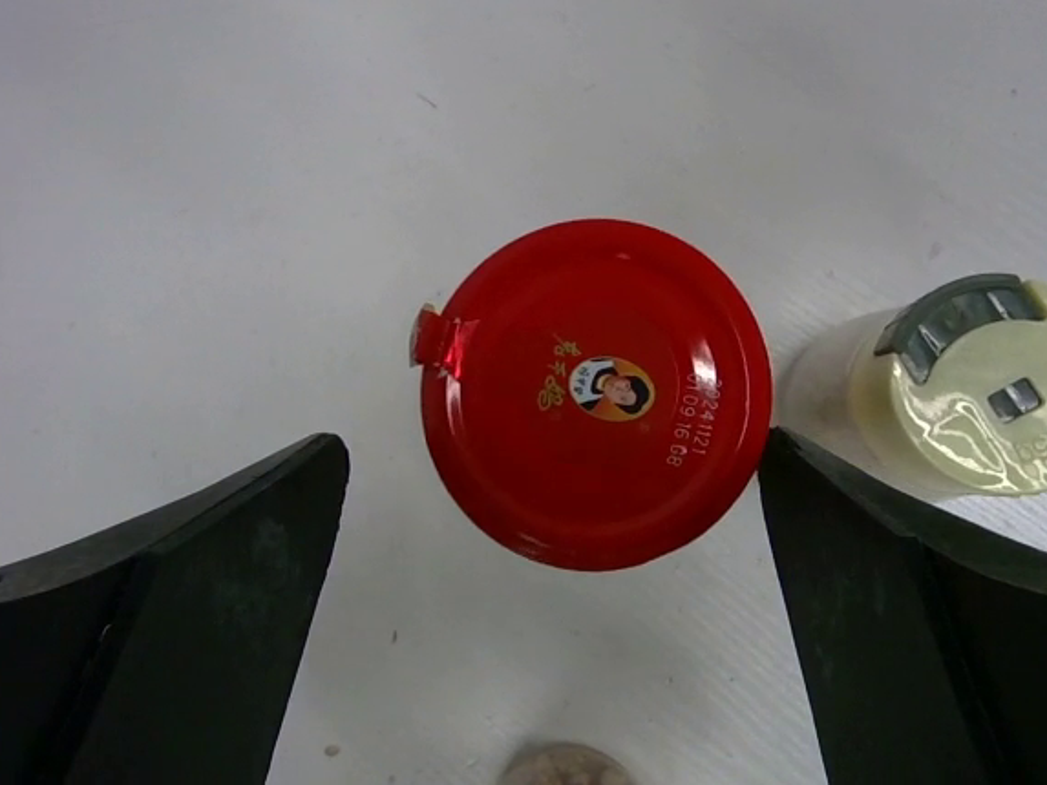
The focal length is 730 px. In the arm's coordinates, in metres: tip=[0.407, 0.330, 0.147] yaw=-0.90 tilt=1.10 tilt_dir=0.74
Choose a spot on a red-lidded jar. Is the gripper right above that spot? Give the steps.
Red-lidded jar: pixel (598, 369)
Where the gripper would land: (550, 445)
Gap right in the image: about 0.012 m
Gap up in the image: about 0.012 m
Image right, in the arm's axes = (cos(yaw), sin(yaw)) = (cos(-0.90), sin(-0.90)) = (0.622, -0.783)
Image up, in the arm's axes = (-sin(yaw), cos(yaw)) = (0.783, 0.622)
Move = gap right * image right + gap up * image up = 0.012 * (0.622, -0.783) + 0.012 * (0.783, 0.622) = (0.017, -0.002) m
New position = tip + move = (0.407, 0.330) + (0.017, -0.002) = (0.424, 0.328) m
Distance to move = sqrt(0.017^2 + (-0.002)^2) = 0.017 m
Lined up (within 0.02 m)? 0.017 < 0.02, so yes
